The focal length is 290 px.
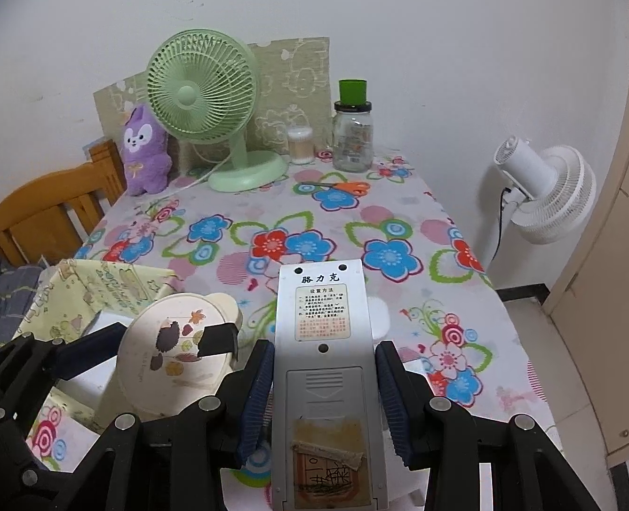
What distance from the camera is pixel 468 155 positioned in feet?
2.24

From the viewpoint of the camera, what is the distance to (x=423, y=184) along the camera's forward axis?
52.1 centimetres

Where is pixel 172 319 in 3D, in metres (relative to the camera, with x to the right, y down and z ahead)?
(-0.079, 0.034, 0.144)

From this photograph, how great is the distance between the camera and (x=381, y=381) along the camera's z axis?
10.0 cm

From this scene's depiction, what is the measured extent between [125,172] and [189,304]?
23.81 inches

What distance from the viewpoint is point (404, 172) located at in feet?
1.84

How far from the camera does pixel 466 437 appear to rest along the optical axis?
0.06 meters

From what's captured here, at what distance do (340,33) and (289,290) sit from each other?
2.014 ft

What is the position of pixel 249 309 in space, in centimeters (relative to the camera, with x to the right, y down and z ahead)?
(-7.4, 6.1, 31.9)

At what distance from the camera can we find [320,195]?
0.50m

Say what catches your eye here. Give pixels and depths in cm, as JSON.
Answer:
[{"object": "rigid remote", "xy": [325, 367], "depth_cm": 11.2}]

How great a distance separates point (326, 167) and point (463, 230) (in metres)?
0.53

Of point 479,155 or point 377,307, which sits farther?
point 479,155

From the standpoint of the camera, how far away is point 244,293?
0.34m

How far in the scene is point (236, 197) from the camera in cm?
52.1

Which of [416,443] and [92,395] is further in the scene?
[92,395]

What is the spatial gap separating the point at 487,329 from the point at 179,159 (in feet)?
2.42

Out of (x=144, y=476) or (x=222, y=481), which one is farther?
(x=222, y=481)
